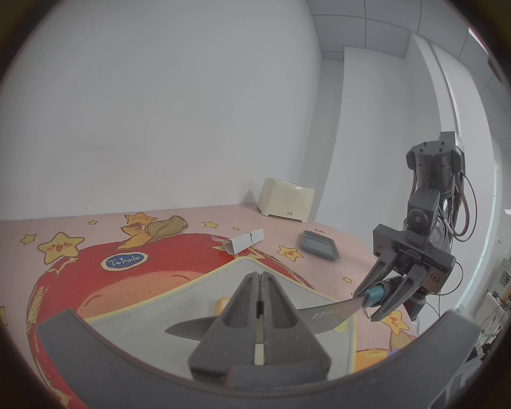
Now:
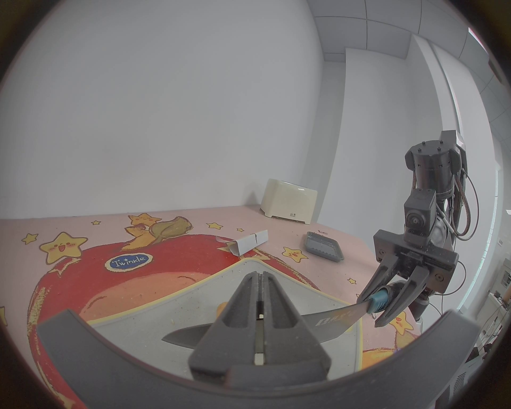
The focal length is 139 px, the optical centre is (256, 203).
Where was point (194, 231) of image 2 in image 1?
[190, 230]
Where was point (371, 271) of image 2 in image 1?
[368, 268]
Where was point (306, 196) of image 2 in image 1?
[304, 195]
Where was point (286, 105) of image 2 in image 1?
[283, 103]
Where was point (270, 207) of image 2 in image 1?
[267, 206]
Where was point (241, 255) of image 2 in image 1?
[236, 254]
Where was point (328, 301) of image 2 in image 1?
[322, 300]
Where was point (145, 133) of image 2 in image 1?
[141, 132]
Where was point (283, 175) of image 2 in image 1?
[280, 174]
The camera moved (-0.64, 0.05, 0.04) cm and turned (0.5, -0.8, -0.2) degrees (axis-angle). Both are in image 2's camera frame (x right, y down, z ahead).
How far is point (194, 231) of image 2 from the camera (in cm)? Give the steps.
In image 1: (190, 230)
Lens distortion: small
With the camera's turn undone = (190, 230) rotated by (-0.5, 0.8, 0.2) degrees = (192, 231)
Shift in x = 192 - 194 = -2 px, too small to triangulate
Depth by eye: about 28.1 cm
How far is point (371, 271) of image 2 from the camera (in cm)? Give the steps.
In image 1: (368, 268)
Lens distortion: too large to triangulate
Depth by eye: about 26.9 cm
